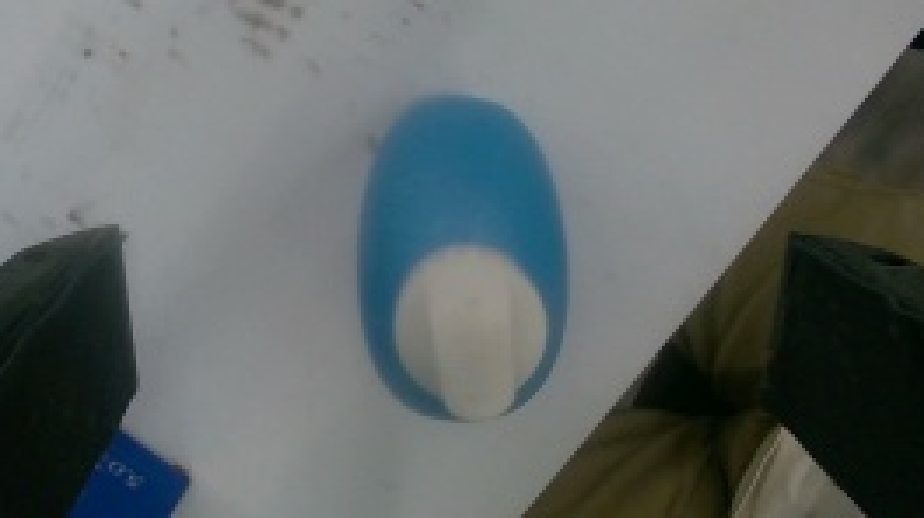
The estimated depth of the white cap at (470, 313) from the camera is 16 centimetres.
The estimated depth of the blue bottle at (460, 211) from the camera is 18 centimetres.
The direct distance between the white cap at (470, 313) and the blue bottle at (460, 211) works out to 3 centimetres.
The width of the white cap at (470, 313) is 3 centimetres.
